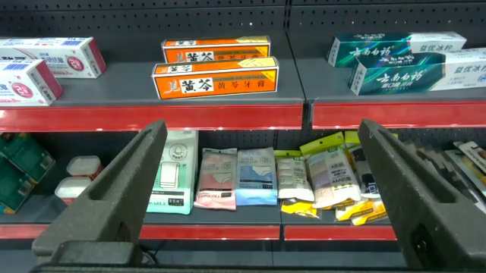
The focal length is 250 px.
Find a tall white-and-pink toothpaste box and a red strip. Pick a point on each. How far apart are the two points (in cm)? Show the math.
Tall white-and-pink toothpaste box: pixel (31, 88), depth ≈ 37.4 cm
Red strip: pixel (444, 114), depth ≈ 38.6 cm
Offset in the image plane ≈ 62.9 cm
Depth offset = 38.6 − 37.4 = 1.2 cm
Total distance = √(offset in the image plane² + depth offset²) = √(62.9² + 1.2²) = 62.9 cm
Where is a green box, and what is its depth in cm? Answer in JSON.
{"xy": [20, 149], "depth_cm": 74.5}
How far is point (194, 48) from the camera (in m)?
0.43
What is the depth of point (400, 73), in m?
0.37
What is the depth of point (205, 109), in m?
0.38
